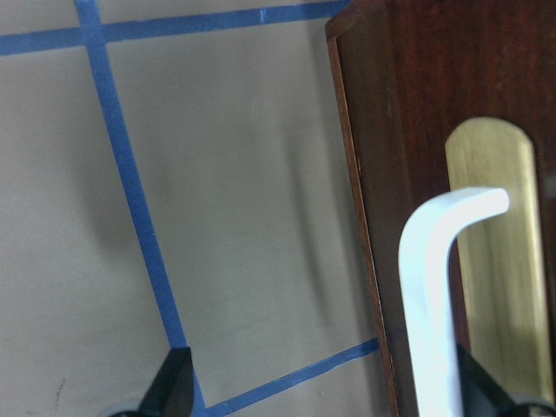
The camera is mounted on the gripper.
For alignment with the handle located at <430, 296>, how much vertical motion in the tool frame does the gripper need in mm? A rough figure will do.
33 mm up

